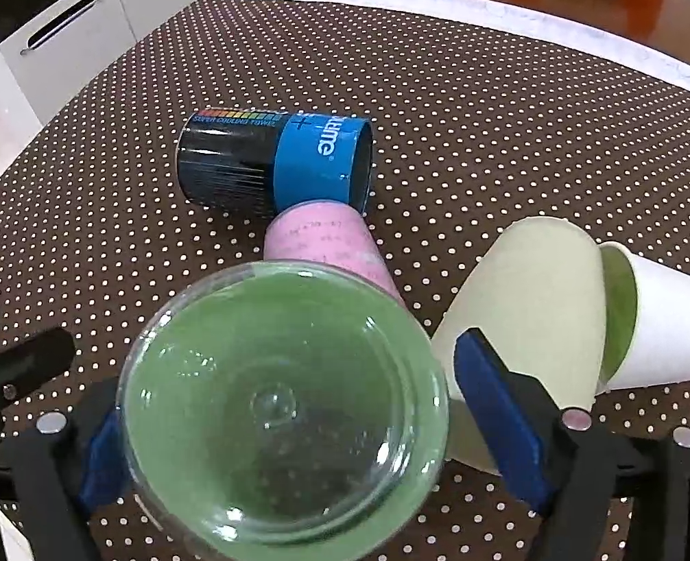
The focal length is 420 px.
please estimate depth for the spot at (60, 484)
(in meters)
It's about 0.058 m away.
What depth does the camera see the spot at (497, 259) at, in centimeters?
About 17.6 cm from the camera.
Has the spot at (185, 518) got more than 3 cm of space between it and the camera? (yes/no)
yes
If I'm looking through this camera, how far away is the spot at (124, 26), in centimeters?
Approximately 101.4 cm.
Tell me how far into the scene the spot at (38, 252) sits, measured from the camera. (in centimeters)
26.8 cm, roughly.
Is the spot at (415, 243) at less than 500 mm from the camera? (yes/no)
yes
